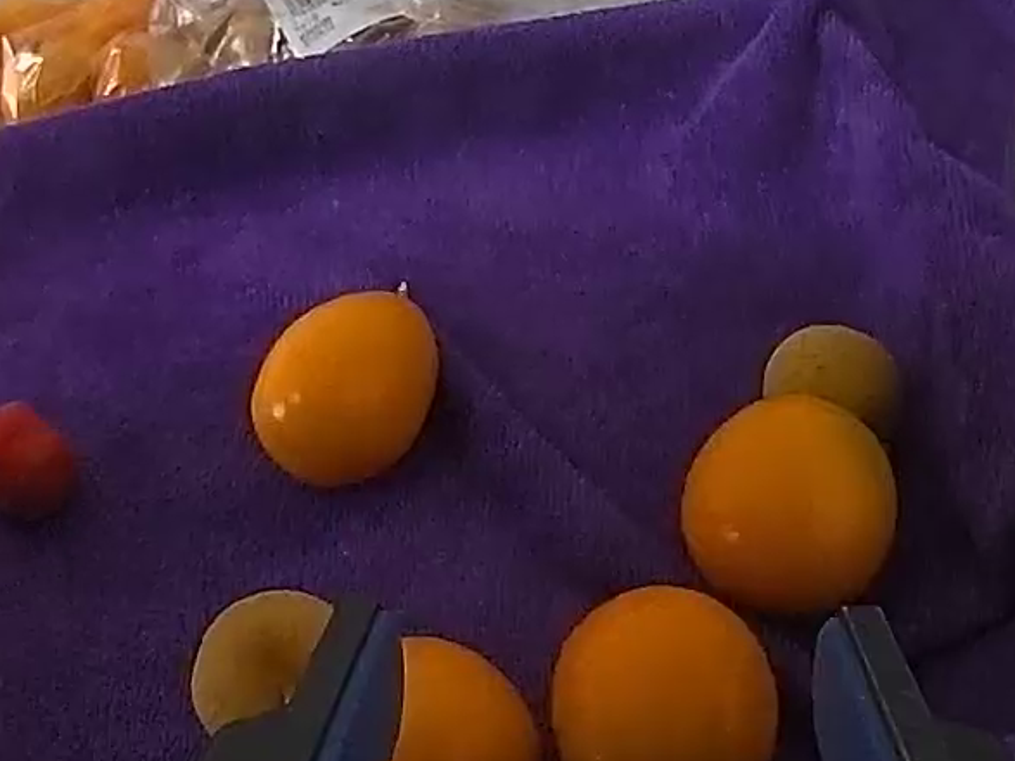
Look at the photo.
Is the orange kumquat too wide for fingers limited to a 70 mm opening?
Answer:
No.
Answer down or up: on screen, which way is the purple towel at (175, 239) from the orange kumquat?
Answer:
Up.
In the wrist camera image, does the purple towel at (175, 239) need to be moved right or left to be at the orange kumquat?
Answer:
Right.
